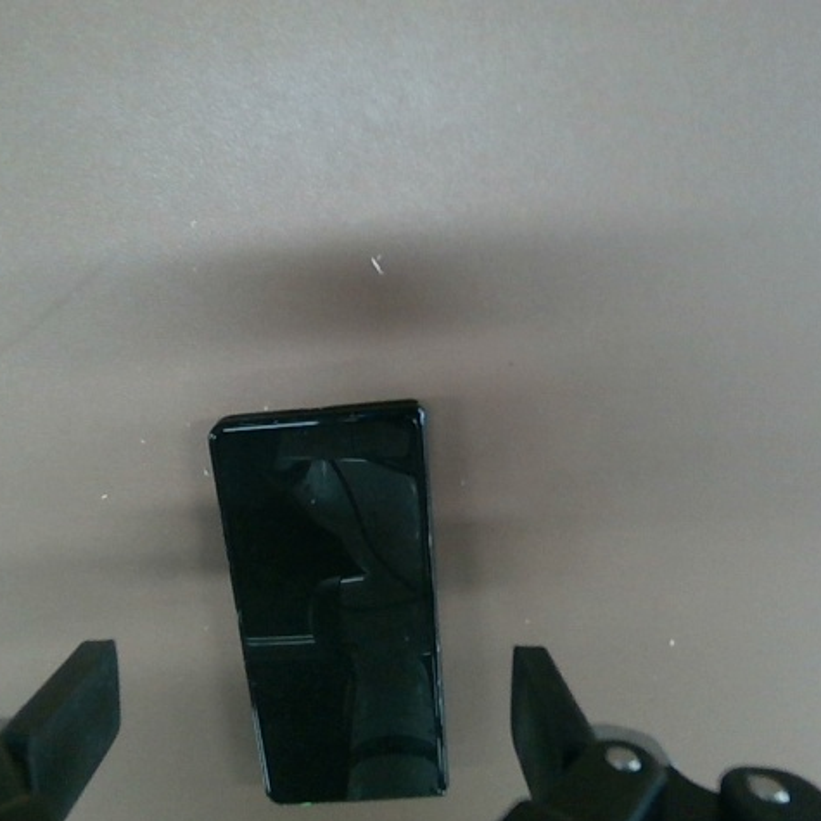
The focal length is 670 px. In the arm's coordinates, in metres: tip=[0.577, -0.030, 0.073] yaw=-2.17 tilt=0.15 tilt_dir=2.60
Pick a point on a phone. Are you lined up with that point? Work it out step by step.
Phone: pixel (324, 491)
Spot straight below the gripper: (329, 542)
Error right in the picture ~ -0.001 m
Error up in the picture ~ 0.019 m
Picture right, in the arm's axes = (cos(yaw), sin(yaw)) = (cos(-2.17), sin(-2.17)) = (-0.564, -0.826)
Picture up, in the arm's axes = (-sin(yaw), cos(yaw)) = (0.826, -0.564)
Move = error right * picture right + error up * picture up = -0.001 * (-0.564, -0.826) + 0.019 * (0.826, -0.564) = (0.016, -0.010) m
New position = tip + move = (0.577, -0.030) + (0.016, -0.010) = (0.593, -0.040) m
Length of the move = sqrt(0.016**2 + (-0.010)**2) = 0.019 m
Lined up (within 0.02 m)? 0.019 < 0.02, so yes
